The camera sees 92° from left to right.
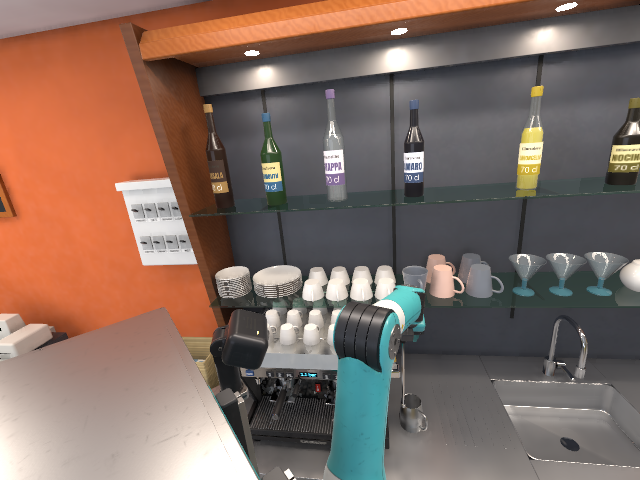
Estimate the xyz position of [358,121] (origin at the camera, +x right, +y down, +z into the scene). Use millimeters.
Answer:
(148, -455, 1199)

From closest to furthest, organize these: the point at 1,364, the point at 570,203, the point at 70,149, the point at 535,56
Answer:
the point at 1,364, the point at 535,56, the point at 570,203, the point at 70,149

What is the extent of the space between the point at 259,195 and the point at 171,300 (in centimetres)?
77.3

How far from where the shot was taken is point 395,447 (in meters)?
1.05

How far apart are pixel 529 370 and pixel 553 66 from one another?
1.17 metres

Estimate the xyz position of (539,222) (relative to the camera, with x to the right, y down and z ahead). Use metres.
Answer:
(0.854, -0.068, 1.214)

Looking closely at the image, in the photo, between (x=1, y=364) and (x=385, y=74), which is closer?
(x=1, y=364)

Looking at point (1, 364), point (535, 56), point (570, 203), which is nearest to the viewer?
point (1, 364)

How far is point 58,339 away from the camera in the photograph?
166.3 centimetres

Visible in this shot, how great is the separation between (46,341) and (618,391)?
259.6cm

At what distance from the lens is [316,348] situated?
1.06 meters

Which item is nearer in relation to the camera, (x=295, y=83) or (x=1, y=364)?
(x=1, y=364)

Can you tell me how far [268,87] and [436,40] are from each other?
61.0 cm

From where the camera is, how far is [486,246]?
4.179 feet

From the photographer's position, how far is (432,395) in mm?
1243

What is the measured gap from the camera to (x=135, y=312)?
169.2 cm

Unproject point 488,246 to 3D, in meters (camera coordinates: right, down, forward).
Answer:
(0.687, 0.027, 1.273)

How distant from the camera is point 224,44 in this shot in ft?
2.87

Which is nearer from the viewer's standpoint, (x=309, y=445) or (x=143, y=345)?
(x=143, y=345)

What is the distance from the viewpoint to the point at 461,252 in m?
1.30

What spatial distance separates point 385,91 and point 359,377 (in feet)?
3.40

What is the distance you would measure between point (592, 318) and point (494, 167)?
777 millimetres

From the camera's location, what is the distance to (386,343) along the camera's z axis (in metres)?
0.46
